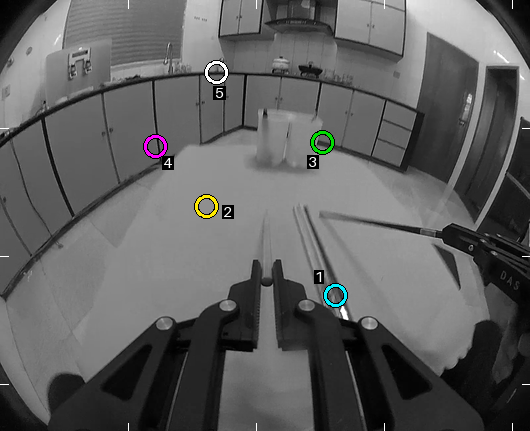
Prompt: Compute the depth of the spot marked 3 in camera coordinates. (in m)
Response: 2.25 m, roughly.

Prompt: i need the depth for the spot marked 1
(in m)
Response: I'd estimate 0.23 m.

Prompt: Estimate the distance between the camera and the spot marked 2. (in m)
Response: I'd estimate 0.35 m.

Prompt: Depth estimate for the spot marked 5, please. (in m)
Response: I'd say 1.63 m.

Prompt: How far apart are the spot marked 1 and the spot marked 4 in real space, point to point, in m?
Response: About 1.67 m apart.

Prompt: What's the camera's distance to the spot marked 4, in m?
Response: The spot marked 4 sits about 1.40 m away.

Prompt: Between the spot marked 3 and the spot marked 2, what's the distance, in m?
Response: That's roughly 2.22 m.

